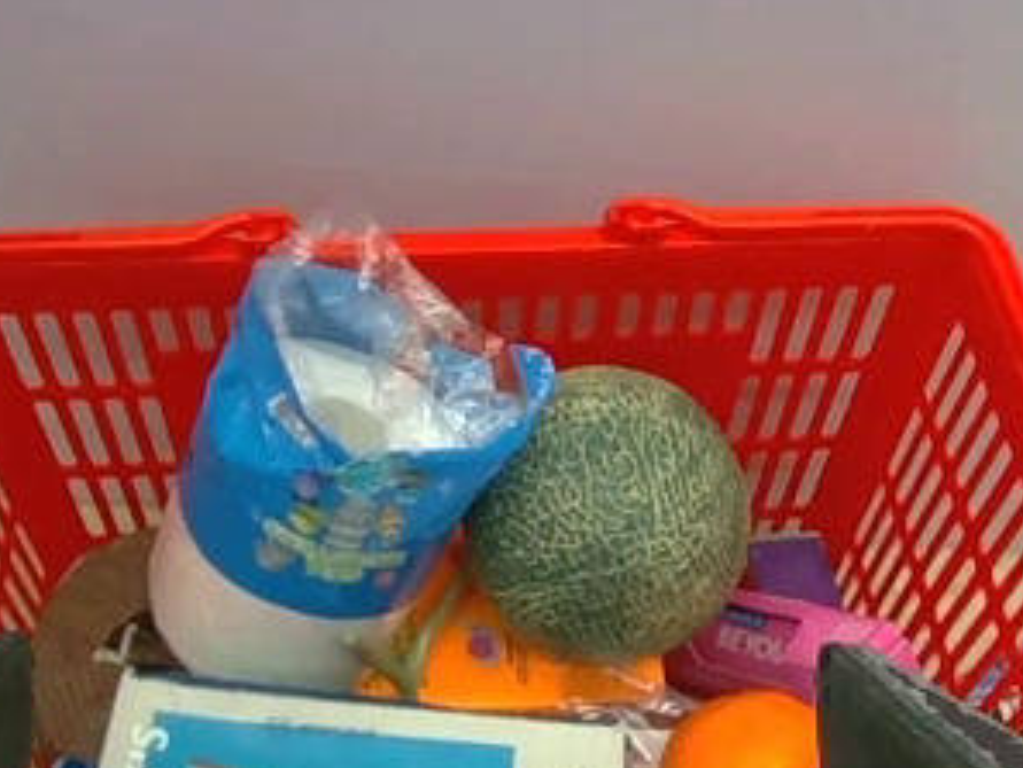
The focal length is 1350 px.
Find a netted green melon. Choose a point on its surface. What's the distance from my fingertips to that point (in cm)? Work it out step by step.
Where the fingertips would meet: at (419, 667), depth: about 14.8 cm
Netted green melon: at (604, 538), depth: about 49.9 cm
Forward = object depth - fingertip depth = 49.9 - 14.8 = 35.1 cm
Right of the fingertips: about 4.9 cm
Down from the fingertips: about 1.0 cm
Distance = sqrt(forward^2 + right^2 + down^2) = sqrt(35.1^2 + 4.9^2 + 1.0^2) = 35.5 cm
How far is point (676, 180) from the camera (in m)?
0.552
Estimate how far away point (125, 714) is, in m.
0.487
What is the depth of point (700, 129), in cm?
53.3
